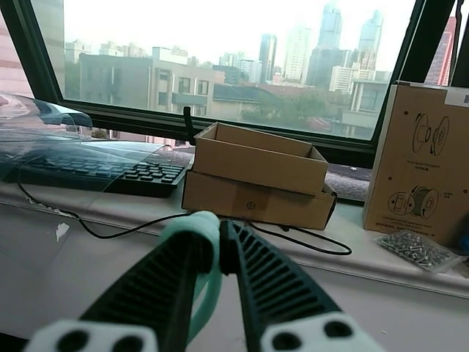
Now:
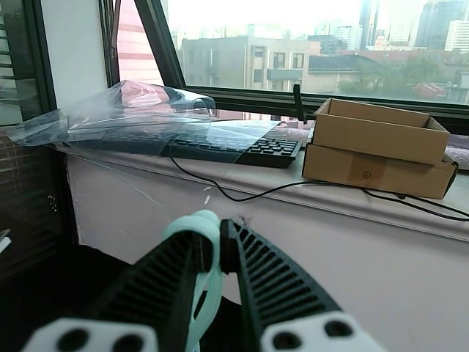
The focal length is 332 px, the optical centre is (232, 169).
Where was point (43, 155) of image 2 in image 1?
out of view
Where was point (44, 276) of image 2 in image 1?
out of view
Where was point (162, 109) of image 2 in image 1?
[26, 124]
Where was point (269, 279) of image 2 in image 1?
on the gripper
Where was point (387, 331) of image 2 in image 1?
out of view
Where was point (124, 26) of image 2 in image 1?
out of view
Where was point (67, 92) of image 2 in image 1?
out of view
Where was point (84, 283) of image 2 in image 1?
out of view
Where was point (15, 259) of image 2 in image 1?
out of view
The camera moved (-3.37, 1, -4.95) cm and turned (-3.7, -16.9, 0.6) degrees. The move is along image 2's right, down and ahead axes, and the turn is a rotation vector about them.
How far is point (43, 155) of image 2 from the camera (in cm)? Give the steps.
Match in image 1: out of view, so can't triangulate
Estimated depth: about 83.1 cm
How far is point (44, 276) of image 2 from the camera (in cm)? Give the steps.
Match in image 1: out of view, so can't triangulate
Estimated depth: about 78.8 cm
